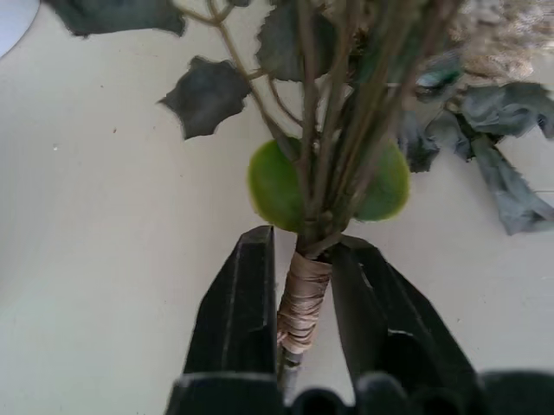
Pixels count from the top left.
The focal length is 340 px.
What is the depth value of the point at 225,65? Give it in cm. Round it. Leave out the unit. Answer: 9
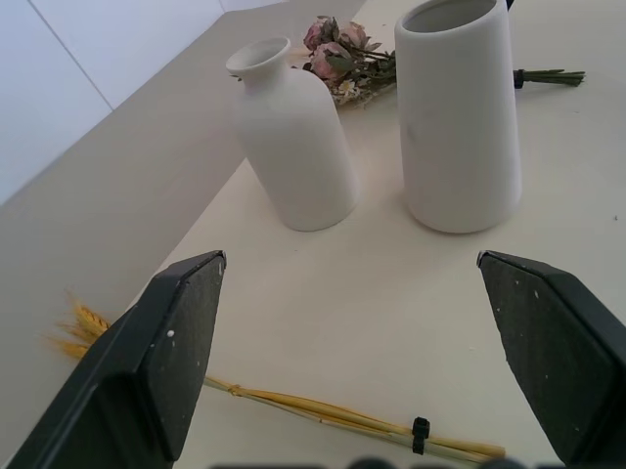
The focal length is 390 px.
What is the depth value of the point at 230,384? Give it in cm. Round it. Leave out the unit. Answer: 25
